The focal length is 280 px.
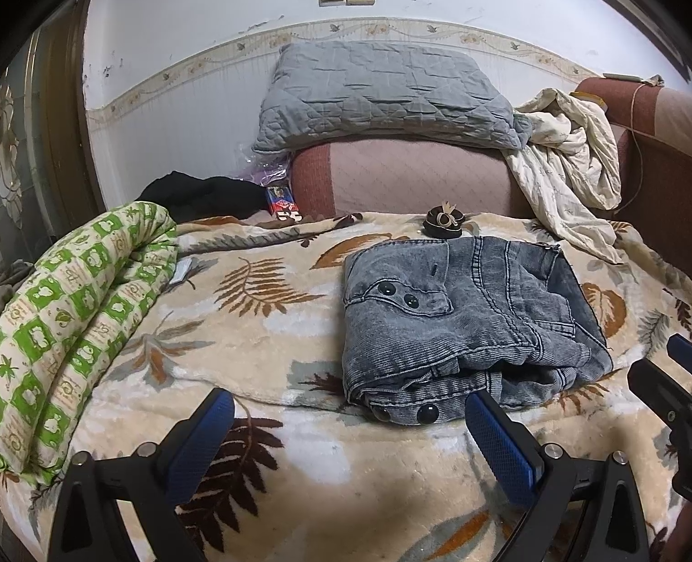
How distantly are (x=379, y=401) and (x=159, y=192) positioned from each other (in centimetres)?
75.3

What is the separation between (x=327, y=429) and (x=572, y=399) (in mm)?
220

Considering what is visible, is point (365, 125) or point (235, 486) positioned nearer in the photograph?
point (235, 486)

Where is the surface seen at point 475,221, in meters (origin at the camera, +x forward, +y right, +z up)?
(0.513, 0.260, 0.126)

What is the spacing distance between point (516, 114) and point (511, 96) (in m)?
0.279

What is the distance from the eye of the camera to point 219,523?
116 mm

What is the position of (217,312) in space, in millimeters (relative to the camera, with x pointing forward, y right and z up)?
(324, -163, -37)

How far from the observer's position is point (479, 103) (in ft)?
1.559

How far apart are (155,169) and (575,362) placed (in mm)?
1196

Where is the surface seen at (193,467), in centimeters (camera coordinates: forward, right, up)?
(6.4, -4.9, -5.8)

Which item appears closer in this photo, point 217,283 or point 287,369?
point 287,369

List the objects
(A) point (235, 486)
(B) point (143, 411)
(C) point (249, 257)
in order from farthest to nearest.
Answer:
(C) point (249, 257) > (B) point (143, 411) > (A) point (235, 486)

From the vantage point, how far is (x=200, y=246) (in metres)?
0.464

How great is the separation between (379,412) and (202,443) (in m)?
0.127

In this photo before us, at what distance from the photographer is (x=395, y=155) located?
1.848ft

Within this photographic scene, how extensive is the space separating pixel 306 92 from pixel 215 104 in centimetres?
40.9

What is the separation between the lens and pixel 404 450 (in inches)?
6.51

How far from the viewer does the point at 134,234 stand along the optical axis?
31.8 centimetres

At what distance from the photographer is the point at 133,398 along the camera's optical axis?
0.661 feet

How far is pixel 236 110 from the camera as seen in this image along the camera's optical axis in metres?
0.714

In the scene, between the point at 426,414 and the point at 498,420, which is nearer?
the point at 498,420

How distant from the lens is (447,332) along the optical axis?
17.3cm

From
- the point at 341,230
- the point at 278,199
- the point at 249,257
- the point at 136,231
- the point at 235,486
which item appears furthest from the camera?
the point at 278,199
